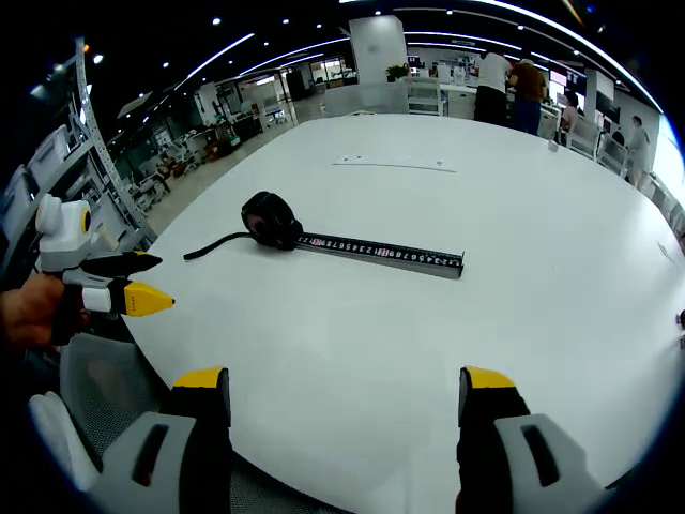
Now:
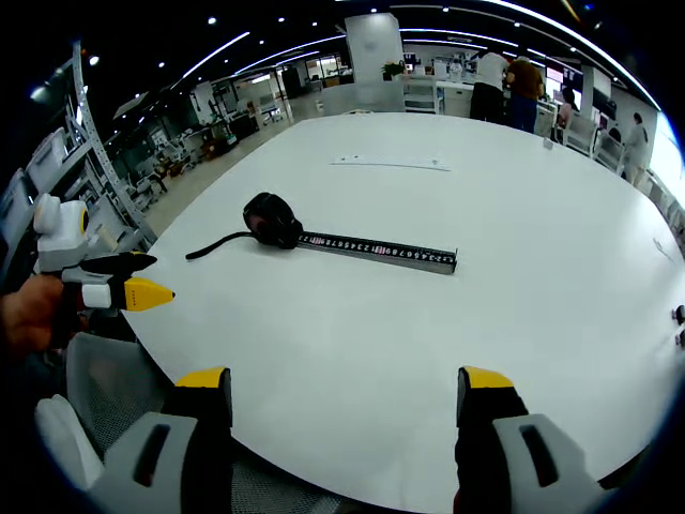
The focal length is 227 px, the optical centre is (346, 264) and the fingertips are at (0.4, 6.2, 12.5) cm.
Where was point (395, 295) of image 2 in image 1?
[398, 299]
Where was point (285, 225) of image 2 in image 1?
[283, 225]
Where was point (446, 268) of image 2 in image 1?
[452, 272]
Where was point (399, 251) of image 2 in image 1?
[403, 253]
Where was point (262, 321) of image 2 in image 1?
[259, 324]
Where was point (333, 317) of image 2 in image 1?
[332, 321]
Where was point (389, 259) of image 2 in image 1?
[392, 262]
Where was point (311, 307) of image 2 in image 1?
[310, 311]
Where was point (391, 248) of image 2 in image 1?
[394, 251]
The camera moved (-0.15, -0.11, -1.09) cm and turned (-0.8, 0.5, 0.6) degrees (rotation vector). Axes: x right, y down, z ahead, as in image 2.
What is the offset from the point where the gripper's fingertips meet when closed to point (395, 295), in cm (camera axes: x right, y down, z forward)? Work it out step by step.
In image 1: (398, 299)
Lens distortion: small
Without the rotation = (398, 299) rotated by (0.8, -0.5, -0.6) degrees = (396, 295)
Disparity in x = 396 - 395 = 1 px, too small to triangulate
Depth ≈ 27.1 cm
Right of the camera ≈ 6.0 cm
Down from the camera ≈ 3.7 cm
Offset = (right, down, depth) - fingertips = (6.0, 3.7, 27.1) - (0.4, 6.2, 12.5) = (5.6, -2.5, 14.6) cm
Between the fingers? no
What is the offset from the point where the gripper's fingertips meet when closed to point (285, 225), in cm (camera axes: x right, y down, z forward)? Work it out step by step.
In image 1: (283, 225)
Lens distortion: small
Without the rotation = (283, 225) rotated by (0.8, -0.5, -0.6) degrees = (280, 222)
Disparity in x = 280 - 285 = -5 px, too small to triangulate
Depth ≈ 32.9 cm
Right of the camera ≈ -9.2 cm
Down from the camera ≈ -5.9 cm
Offset = (right, down, depth) - fingertips = (-9.2, -5.9, 32.9) - (0.4, 6.2, 12.5) = (-9.6, -12.1, 20.4) cm
Between the fingers? no
